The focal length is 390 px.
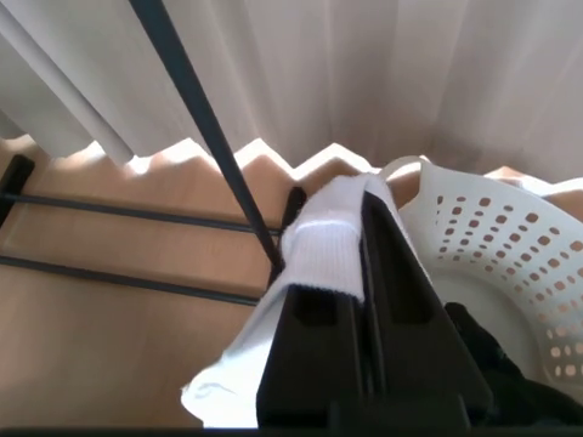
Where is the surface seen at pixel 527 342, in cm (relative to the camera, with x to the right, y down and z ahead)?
(44.3, 23.4, 70.8)

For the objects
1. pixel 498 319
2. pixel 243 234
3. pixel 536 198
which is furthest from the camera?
pixel 243 234

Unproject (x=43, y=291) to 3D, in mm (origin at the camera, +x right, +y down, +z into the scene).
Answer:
(-568, 169, 939)

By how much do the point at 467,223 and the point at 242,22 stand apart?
1.601 feet

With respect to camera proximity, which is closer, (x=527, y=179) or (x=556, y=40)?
(x=556, y=40)

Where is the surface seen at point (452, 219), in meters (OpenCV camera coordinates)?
(0.268, 0.001, 0.642)

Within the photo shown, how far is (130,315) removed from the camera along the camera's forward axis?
2.902 ft

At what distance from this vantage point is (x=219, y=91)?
829 mm

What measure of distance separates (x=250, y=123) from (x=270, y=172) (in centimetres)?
13.6

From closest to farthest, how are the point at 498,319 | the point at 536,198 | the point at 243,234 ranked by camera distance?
the point at 536,198, the point at 498,319, the point at 243,234

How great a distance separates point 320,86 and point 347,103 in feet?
0.22

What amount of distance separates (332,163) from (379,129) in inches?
8.15

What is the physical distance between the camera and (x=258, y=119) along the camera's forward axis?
3.009 ft

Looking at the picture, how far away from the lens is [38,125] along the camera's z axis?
997mm

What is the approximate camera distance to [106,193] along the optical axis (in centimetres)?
104.3

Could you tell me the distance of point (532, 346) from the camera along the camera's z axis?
0.70 m

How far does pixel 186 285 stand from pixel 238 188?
42.1cm

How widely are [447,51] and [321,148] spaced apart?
1.248 ft

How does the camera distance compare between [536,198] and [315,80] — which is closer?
[536,198]

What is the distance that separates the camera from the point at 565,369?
0.63 m

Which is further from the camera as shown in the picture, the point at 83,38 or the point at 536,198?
the point at 83,38

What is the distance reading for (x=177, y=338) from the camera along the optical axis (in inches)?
33.32

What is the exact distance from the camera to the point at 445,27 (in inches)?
22.65
